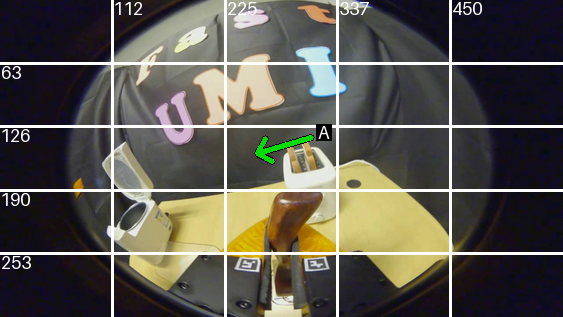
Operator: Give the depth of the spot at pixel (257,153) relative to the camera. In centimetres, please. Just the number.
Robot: 66.2
